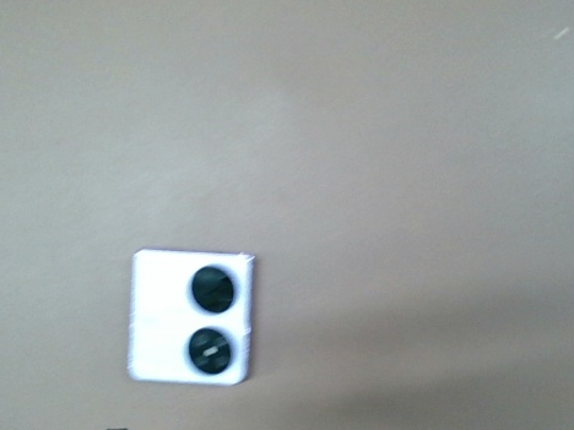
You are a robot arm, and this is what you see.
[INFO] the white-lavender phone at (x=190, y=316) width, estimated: 0.079m
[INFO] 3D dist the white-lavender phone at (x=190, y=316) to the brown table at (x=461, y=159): 0.211m
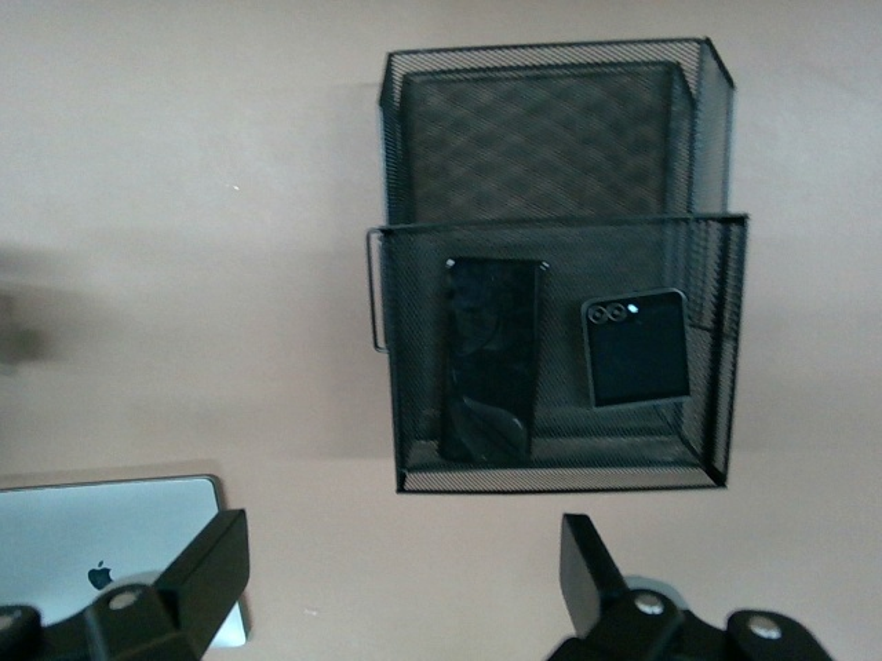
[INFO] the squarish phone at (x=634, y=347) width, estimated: 0.069m
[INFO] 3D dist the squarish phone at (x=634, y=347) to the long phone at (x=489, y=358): 0.103m
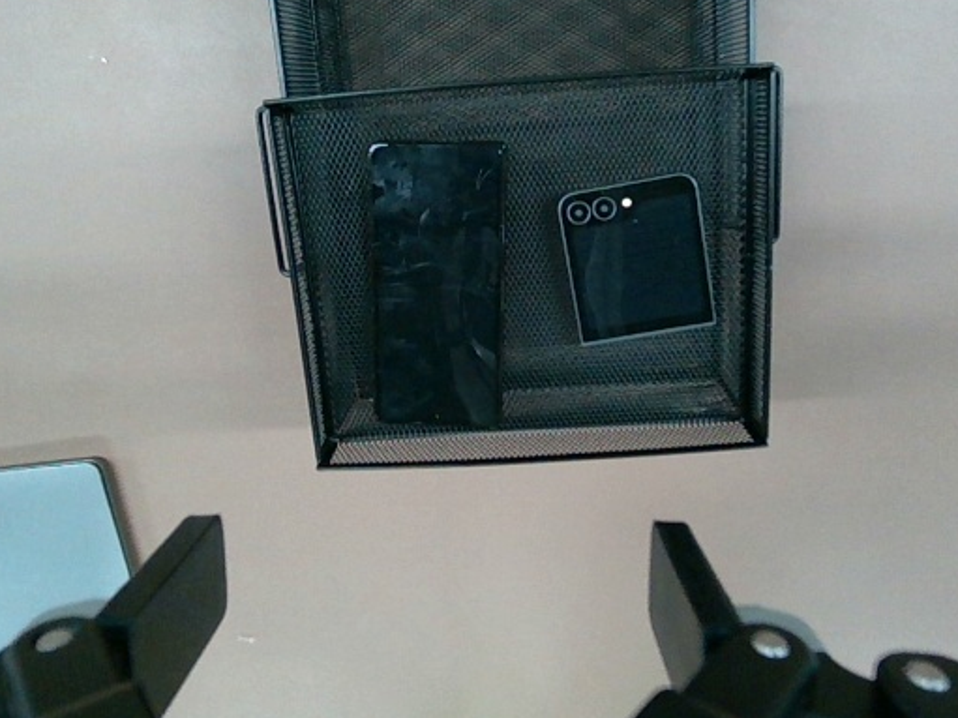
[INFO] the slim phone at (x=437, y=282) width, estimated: 0.067m
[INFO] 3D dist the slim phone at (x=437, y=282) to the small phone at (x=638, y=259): 0.106m
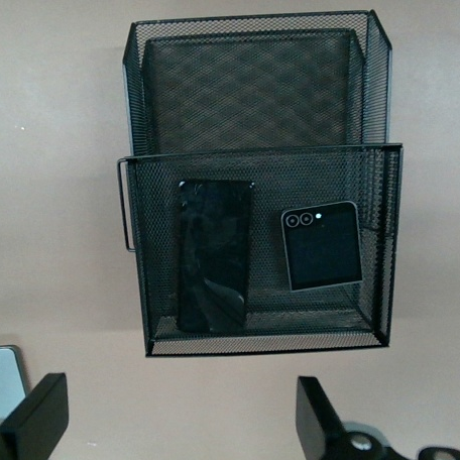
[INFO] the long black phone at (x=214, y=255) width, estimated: 0.067m
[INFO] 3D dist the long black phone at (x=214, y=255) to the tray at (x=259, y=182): 0.083m
